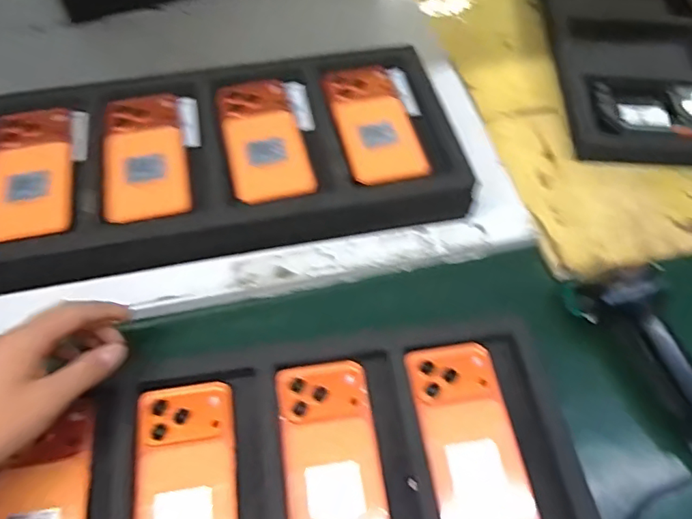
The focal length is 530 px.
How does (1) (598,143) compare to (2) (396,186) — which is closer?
(2) (396,186)

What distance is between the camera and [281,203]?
0.507 meters

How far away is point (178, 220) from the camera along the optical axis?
489 millimetres

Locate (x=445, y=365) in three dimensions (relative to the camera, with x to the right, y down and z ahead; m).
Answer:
(0.088, 0.094, 0.476)

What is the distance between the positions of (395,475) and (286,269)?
212 mm

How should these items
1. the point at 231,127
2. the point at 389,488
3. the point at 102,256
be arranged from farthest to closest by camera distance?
the point at 231,127 → the point at 102,256 → the point at 389,488

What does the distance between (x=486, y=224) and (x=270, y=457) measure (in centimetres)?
31.0

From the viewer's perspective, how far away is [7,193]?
500mm

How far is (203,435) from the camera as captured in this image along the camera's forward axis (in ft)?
1.451

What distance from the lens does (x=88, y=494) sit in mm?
417

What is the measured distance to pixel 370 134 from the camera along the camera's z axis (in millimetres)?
548

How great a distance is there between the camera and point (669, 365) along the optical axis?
45.1 cm

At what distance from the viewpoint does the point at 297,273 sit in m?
0.523

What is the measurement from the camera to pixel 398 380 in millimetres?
469

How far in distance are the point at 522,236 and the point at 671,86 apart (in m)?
0.293

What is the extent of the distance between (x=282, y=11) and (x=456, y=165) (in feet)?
1.424

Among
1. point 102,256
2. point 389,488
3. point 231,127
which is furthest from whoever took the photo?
point 231,127

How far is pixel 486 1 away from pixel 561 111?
245mm

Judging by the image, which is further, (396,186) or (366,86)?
(366,86)

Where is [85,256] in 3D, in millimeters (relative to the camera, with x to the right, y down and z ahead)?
(-233, -2, 477)

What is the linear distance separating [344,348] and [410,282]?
9.8 centimetres

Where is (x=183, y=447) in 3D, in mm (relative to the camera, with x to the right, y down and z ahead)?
(-133, 153, 437)
